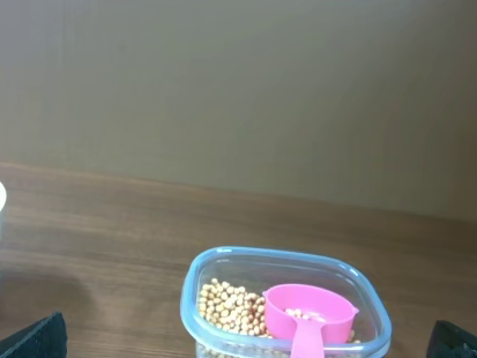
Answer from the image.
In gripper-forward terms, how far away is the pink scoop from the tips? Measure in cm. Answer in a sentence. The fingertips would draw level with the pink scoop after a forward move of 18.9 cm.
Relative to the gripper, is the pink scoop on the left? Write 1 for yes and 0 for no. 0
